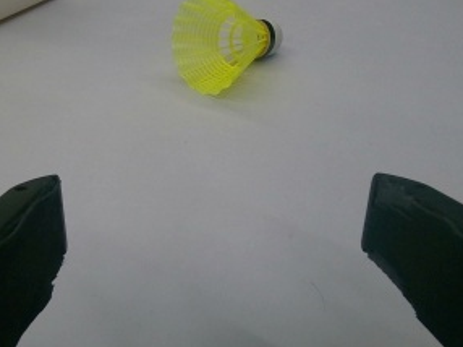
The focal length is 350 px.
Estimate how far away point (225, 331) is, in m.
0.129
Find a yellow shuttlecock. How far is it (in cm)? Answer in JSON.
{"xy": [224, 39], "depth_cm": 26.0}
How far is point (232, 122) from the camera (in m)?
0.218
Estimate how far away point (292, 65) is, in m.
0.263
